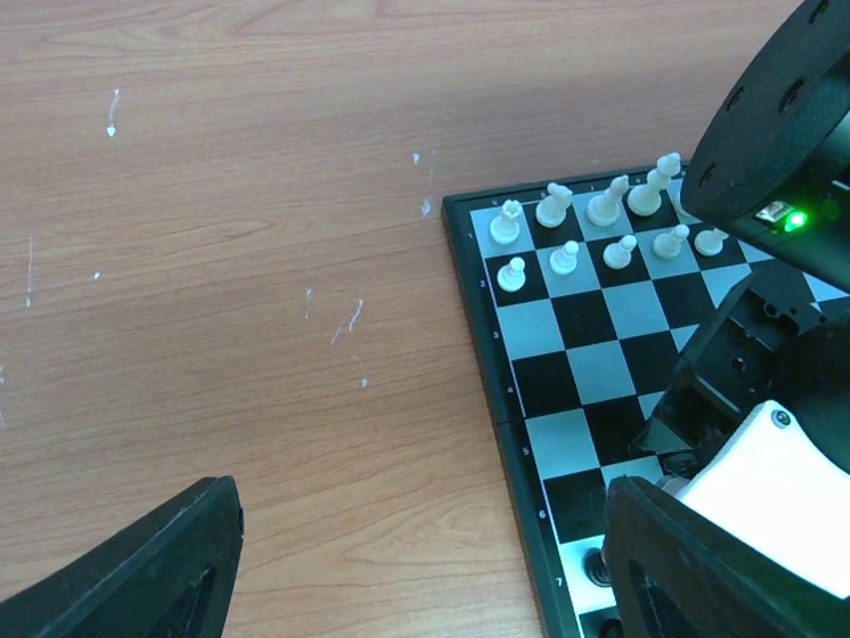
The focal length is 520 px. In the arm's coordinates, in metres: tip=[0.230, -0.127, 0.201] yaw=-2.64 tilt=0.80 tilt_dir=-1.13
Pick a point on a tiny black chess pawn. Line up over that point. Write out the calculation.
Tiny black chess pawn: pixel (591, 561)
Spot straight below the gripper: (403, 514)
Offset right in the picture ≈ 0.091 m
Offset up in the picture ≈ -0.023 m
Picture right, in the arm's axes = (cos(yaw), sin(yaw)) = (cos(-2.64), sin(-2.64)) = (-0.877, -0.481)
Picture up, in the arm's axes = (-sin(yaw), cos(yaw)) = (0.481, -0.877)
Move = offset right × picture right + offset up × picture up = 0.091 × (-0.877, -0.481) + (-0.023) × (0.481, -0.877) = (-0.091, -0.024) m
New position = tip + move = (0.230, -0.127) + (-0.091, -0.024) = (0.139, -0.151) m
Distance to move = √((-0.091)² + (-0.024)²) = 0.094 m
Already lined up (within 0.02 m)? 0.094 ≥ 0.02, so no
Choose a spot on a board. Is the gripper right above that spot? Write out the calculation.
Board: pixel (579, 348)
Spot straight below the gripper: (403, 514)
Offset right in the picture ≈ 0.097 m
Offset up in the picture ≈ 0.086 m
Picture right, in the arm's axes = (cos(yaw), sin(yaw)) = (cos(-2.64), sin(-2.64)) = (-0.877, -0.481)
Picture up, in the arm's axes = (-sin(yaw), cos(yaw)) = (0.481, -0.877)
Move = offset right × picture right + offset up × picture up = 0.097 × (-0.877, -0.481) + 0.086 × (0.481, -0.877) = (-0.044, -0.122) m
New position = tip + move = (0.230, -0.127) + (-0.044, -0.122) = (0.186, -0.249) m
Distance to move = √((-0.044)² + (-0.122)²) = 0.130 m
Lined up (within 0.02 m)? 0.130 ≥ 0.02, so no
